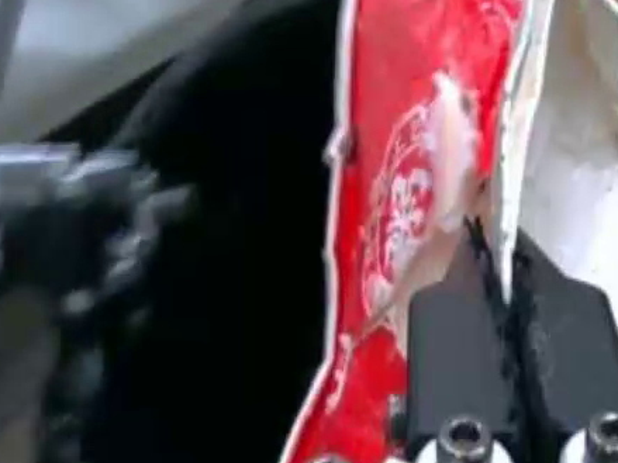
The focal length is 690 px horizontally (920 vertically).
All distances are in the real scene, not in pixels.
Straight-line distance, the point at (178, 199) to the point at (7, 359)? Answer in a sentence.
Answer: A straight line from the point at (178, 199) to the point at (7, 359) would be 537 mm long.
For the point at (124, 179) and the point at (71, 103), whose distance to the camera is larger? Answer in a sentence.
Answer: When the point at (124, 179) and the point at (71, 103) are compared by camera distance, the farther is the point at (71, 103).
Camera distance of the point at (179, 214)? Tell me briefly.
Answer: The point at (179, 214) is at a depth of 332 mm.
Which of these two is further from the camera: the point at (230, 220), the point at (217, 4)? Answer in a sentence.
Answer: Comparing the point at (217, 4) and the point at (230, 220), the more distant object is the point at (217, 4).
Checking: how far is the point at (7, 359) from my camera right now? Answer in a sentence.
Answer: Seen from the camera, the point at (7, 359) lies at a depth of 791 mm.
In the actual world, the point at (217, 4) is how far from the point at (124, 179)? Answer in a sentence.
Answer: As the crow flies, the point at (217, 4) to the point at (124, 179) is 375 mm.
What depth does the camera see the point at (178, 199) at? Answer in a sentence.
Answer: Along the camera's viewing axis, the point at (178, 199) is 332 mm out.
